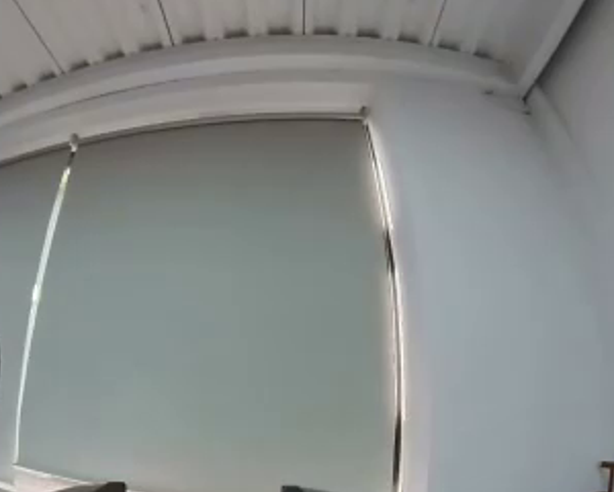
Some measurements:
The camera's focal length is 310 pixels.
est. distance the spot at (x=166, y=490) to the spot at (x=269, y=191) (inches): 57.4
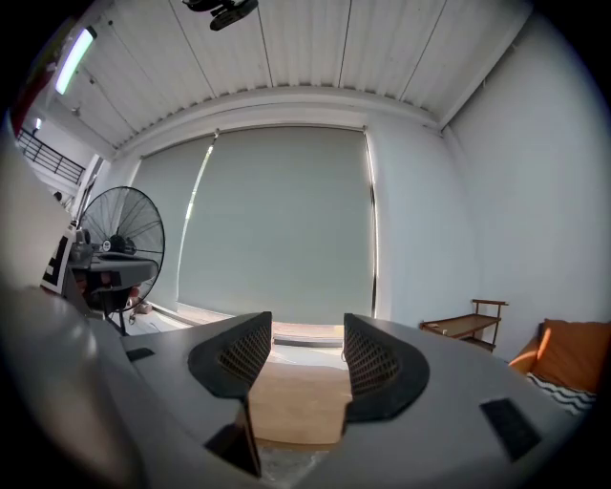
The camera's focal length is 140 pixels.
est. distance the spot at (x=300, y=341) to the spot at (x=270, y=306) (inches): 16.2
